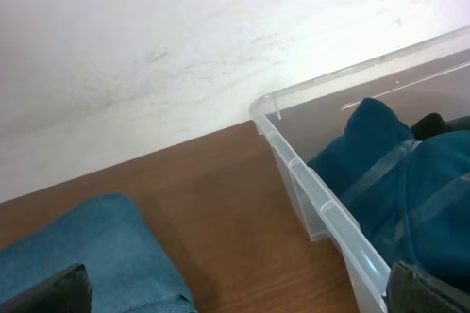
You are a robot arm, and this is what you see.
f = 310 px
Lining the jaws up with the container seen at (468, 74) requires a translation of 251 mm right and 20 mm up.
The off-center distance of the blue cloth seen at (99, 237) from the gripper centerline is 155 mm left.
To be level with the container, the gripper must still advance 278 mm.
